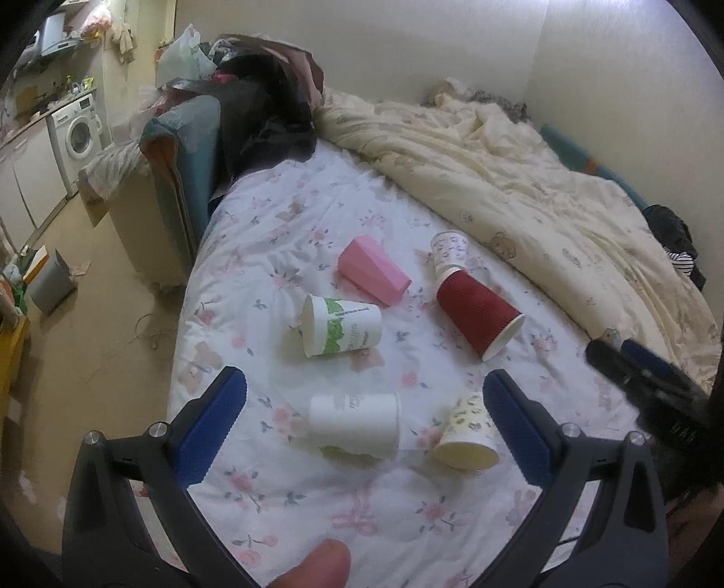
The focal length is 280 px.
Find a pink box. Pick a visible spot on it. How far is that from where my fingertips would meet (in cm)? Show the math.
Where the fingertips would meet: at (363, 363), depth ≈ 13.1 cm
Pink box: at (365, 262), depth ≈ 37.9 cm
Ahead = object depth - fingertip depth = 37.9 - 13.1 = 24.8 cm
Right of the fingertips ≈ 0.3 cm
Down from the fingertips ≈ -7.2 cm
Straight-line distance = √(ahead² + right² + down²) = √(24.8² + 0.3² + (-7.2)²) = 25.8 cm
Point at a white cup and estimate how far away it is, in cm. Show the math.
Location: (333, 325)
Edges: (340, 300), (343, 351)
Span in the image = √((343 - 340)² + (351 - 300)²) = 51 px
Physical span ≈ 5.7 cm
Depth = focal length · physical span / span in the image = 280 · 5.7 / 51 = 31.3 cm
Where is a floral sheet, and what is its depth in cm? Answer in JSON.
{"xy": [416, 521], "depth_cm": 20.8}
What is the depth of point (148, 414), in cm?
58.8
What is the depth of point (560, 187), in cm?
70.5
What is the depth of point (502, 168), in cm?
70.8
